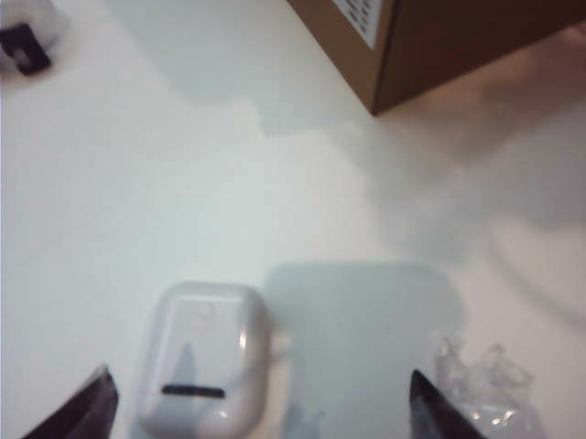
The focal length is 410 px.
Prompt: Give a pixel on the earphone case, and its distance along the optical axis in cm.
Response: (203, 358), 15 cm

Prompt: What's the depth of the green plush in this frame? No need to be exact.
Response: This image doesn't seem to have a green plush in it.

